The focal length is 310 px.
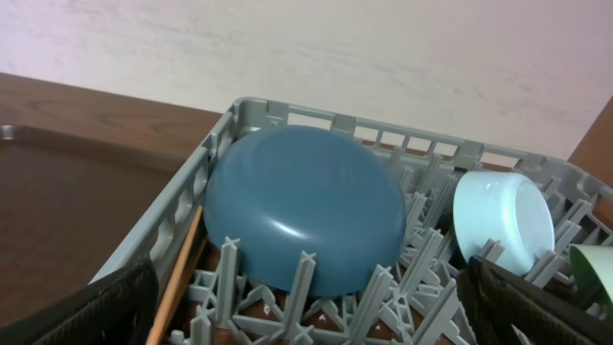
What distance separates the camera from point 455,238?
0.32 meters

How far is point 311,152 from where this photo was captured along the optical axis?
0.30 m

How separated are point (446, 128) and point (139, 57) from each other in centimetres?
57.8

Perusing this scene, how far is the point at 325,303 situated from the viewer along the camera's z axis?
0.874 ft

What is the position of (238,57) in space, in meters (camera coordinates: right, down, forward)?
(-0.115, -0.197, 0.541)

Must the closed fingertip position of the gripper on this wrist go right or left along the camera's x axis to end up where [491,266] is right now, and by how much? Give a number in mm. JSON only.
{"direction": "right", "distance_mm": 53}

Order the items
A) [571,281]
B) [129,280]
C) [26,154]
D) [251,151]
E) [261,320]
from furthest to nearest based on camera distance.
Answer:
1. [26,154]
2. [571,281]
3. [251,151]
4. [261,320]
5. [129,280]

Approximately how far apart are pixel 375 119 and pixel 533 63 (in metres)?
0.28

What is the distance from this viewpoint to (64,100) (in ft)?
1.72

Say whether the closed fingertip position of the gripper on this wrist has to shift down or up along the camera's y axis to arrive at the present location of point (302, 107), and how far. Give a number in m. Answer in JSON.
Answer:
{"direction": "up", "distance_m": 0.123}

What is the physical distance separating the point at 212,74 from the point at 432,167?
0.40 m

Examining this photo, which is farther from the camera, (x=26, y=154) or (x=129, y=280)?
(x=26, y=154)

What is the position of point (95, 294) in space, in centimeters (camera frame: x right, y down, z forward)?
(-4.7, 2.8, 6.9)

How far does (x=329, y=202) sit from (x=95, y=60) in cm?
54.4

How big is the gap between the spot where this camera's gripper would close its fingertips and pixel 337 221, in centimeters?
15.0

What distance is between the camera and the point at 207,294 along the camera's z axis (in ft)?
0.82

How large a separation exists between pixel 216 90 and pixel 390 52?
0.31 meters

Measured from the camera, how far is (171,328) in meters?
0.23

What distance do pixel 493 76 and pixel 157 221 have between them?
1.899 ft

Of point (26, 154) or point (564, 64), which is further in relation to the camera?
point (564, 64)

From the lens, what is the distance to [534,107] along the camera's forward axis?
0.56 metres

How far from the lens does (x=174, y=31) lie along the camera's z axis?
20.63 inches

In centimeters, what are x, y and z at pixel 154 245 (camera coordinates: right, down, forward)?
(-10.2, 5.1, 21.1)

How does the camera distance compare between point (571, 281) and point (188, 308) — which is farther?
point (571, 281)

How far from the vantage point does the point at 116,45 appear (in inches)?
21.24

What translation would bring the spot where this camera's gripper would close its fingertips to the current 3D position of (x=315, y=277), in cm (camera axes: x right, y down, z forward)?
(0.9, 4.4, 13.5)

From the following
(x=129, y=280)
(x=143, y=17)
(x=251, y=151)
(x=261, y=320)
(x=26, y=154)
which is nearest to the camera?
(x=129, y=280)
